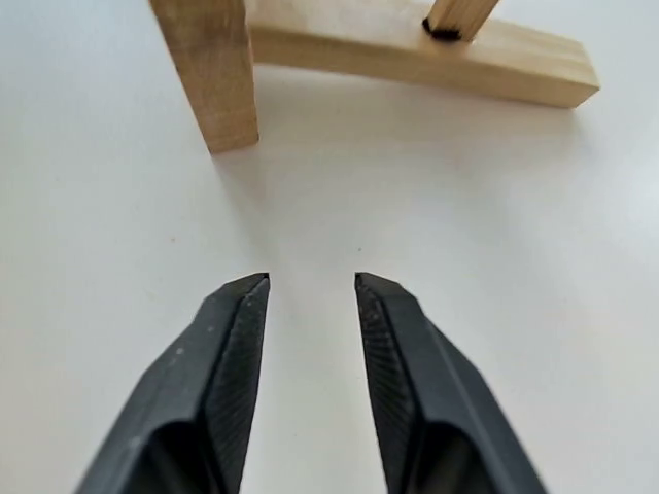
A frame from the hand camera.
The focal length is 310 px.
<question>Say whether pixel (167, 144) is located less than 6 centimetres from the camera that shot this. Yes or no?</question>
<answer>No.</answer>
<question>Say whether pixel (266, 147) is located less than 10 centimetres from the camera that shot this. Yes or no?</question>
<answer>No.</answer>
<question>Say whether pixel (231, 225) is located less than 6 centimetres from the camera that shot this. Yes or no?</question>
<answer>No.</answer>
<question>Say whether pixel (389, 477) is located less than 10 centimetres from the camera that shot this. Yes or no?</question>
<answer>Yes.</answer>
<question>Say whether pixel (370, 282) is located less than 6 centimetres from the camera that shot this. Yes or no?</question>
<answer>No.</answer>
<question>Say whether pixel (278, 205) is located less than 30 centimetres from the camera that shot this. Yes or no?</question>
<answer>Yes.</answer>
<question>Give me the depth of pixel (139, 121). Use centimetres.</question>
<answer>12.9 centimetres, roughly.</answer>
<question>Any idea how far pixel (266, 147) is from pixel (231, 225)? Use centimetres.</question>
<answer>My estimate is 4.0 centimetres.</answer>
